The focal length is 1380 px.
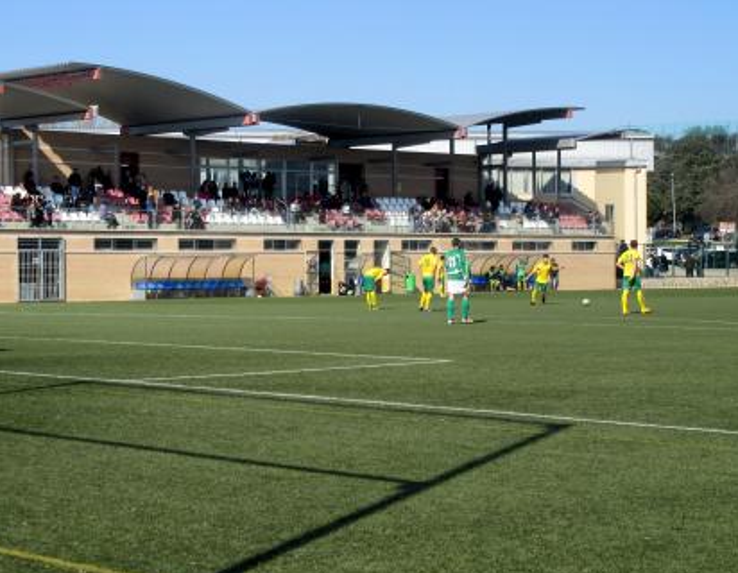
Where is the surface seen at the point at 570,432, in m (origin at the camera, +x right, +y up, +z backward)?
(1.78, -1.29, -12.14)

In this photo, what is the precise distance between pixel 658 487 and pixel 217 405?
598 centimetres

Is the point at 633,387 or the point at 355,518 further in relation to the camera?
the point at 633,387

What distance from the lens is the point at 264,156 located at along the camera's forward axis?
70.6 m

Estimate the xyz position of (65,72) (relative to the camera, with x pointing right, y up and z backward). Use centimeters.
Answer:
(-1232, 868, -5628)

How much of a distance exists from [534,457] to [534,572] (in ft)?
12.6

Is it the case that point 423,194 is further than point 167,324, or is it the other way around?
point 423,194

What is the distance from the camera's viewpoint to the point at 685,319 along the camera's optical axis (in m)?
33.9

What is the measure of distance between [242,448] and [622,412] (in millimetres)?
4319

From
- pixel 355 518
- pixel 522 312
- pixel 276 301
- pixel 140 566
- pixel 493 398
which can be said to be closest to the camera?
pixel 140 566

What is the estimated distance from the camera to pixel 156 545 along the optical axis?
7495 millimetres

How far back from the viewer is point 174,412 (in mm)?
13556

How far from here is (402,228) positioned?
6831cm

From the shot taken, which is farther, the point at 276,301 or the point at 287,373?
the point at 276,301

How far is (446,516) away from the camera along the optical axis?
328 inches

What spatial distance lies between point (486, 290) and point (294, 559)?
202ft

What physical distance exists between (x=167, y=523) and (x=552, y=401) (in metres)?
7.23

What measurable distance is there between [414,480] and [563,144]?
66784 millimetres

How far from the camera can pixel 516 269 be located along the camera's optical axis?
70.1 meters

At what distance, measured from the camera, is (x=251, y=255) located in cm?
6193

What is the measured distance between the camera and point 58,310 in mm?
43540

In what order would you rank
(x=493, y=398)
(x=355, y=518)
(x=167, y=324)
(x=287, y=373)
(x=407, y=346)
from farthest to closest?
(x=167, y=324) > (x=407, y=346) > (x=287, y=373) > (x=493, y=398) > (x=355, y=518)

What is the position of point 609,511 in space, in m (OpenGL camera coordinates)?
(1.49, -1.39, -8.49)
